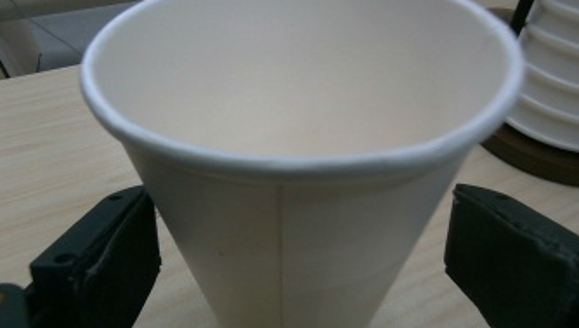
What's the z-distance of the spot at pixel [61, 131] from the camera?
23.1cm
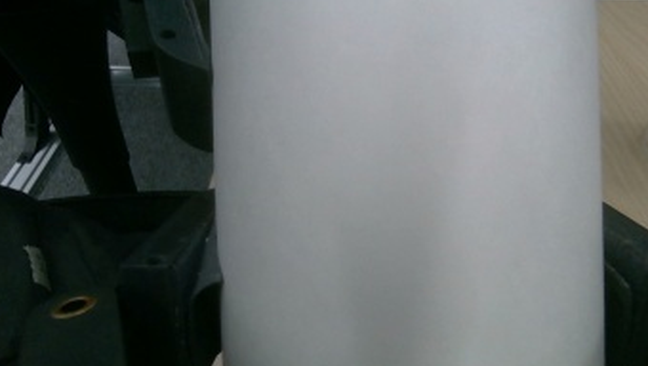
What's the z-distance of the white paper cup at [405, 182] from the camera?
5.7cm
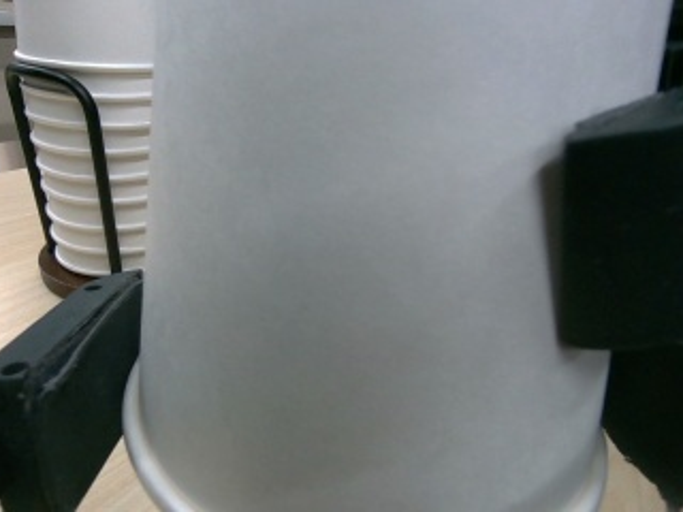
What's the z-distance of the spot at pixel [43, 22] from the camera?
21.0cm
